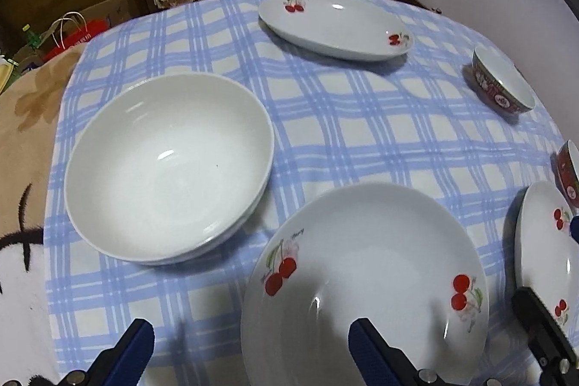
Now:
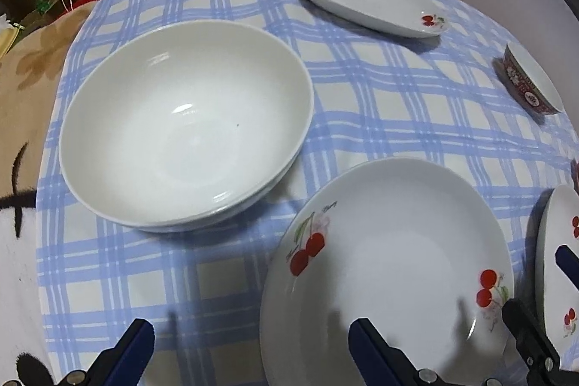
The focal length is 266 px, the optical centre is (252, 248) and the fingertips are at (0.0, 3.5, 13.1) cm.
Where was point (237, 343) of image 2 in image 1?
[228, 357]
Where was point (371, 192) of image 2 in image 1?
[336, 216]
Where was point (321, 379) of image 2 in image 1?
[304, 385]
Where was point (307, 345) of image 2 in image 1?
[288, 355]
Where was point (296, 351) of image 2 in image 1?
[278, 361]
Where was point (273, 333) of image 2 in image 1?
[255, 347]
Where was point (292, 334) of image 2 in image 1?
[273, 346]
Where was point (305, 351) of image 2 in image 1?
[287, 361]
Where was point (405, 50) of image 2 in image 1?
[370, 74]
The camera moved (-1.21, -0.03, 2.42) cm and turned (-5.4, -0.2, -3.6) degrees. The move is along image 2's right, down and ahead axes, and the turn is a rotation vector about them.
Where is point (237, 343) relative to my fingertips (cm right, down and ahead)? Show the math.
In image 1: (228, 357)
Lens distortion: too large to triangulate
Estimated depth ≈ 15.1 cm
Right of the camera ≈ -0.9 cm
Down from the camera ≈ 5.6 cm
From the fingertips = (right, down, depth) - fingertips = (-0.9, 5.6, 15.1) - (0.0, 3.5, 13.1) = (-0.9, 2.1, 2.0) cm
Would the fingertips close on that exact spot? no
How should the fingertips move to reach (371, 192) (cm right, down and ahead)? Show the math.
In image 1: (336, 216)
Lens distortion: too large to triangulate
Estimated depth ≈ 14.3 cm
Right of the camera ≈ 7.0 cm
Down from the camera ≈ -3.3 cm
From the fingertips = (right, down, depth) - fingertips = (7.0, -3.3, 14.3) - (0.0, 3.5, 13.1) = (7.0, -6.8, 1.2) cm
Would the fingertips close on that exact spot? no
